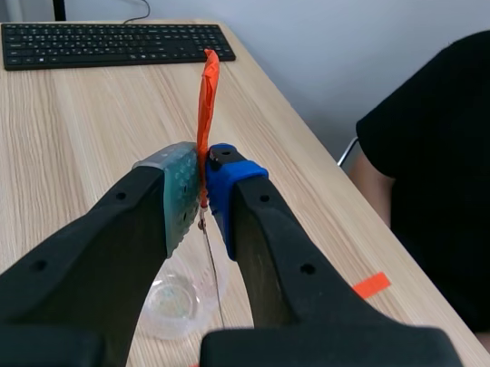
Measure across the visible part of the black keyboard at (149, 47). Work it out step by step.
Physical size ≈ 41.6 cm
Edge pixels: (3, 47), (230, 47)
Size in the image = 230 − 3 = 227 px
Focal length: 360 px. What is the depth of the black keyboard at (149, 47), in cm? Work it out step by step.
Depth = focal length × physical size ÷ size in the image = 360 × 41.6 ÷ 227 = 66.0 cm
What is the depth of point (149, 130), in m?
0.56
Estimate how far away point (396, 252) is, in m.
0.52
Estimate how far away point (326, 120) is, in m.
0.96
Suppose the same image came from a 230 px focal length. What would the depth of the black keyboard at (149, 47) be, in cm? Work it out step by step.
Depth = focal length × physical size ÷ size in the image = 230 × 41.6 ÷ 227 = 42.1 cm
